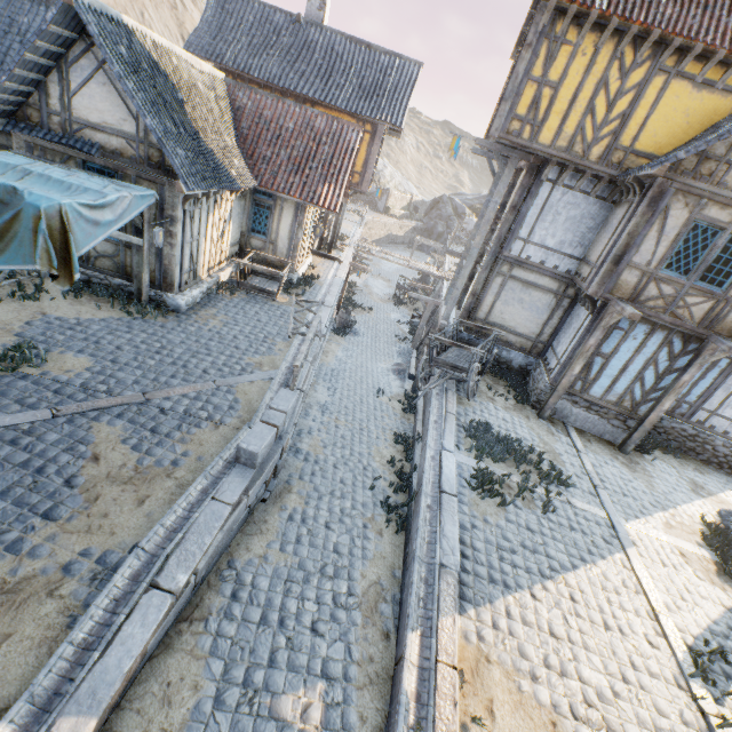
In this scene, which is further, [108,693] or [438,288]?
[438,288]

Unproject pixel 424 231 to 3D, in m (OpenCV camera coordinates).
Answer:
(8.61, -19.64, 53.50)

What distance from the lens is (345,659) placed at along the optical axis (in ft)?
16.4

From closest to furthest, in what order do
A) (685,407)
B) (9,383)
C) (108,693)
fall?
(108,693) < (9,383) < (685,407)

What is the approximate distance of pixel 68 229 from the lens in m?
6.62

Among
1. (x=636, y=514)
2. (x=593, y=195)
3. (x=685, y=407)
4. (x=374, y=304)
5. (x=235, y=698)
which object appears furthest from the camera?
(x=374, y=304)

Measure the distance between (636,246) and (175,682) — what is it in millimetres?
12538

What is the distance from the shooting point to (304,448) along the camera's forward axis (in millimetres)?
9336

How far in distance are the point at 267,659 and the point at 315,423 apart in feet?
20.8

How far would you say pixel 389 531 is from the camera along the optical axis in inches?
296

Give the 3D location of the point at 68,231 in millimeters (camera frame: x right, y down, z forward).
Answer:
(-5400, -2435, 6633)

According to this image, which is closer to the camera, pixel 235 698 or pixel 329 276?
pixel 235 698

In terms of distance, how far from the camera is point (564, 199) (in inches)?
448

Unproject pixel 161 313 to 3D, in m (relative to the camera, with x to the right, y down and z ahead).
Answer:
(-5.69, -1.45, 10.20)

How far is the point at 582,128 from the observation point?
1008 centimetres

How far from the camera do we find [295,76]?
54.5ft

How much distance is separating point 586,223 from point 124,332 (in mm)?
13644

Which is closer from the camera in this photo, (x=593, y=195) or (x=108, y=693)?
(x=108, y=693)

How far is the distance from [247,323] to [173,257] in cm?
266

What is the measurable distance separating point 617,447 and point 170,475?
40.8ft

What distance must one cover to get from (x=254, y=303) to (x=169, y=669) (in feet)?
33.9

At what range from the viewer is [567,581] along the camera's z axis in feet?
21.6

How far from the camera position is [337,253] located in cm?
2275
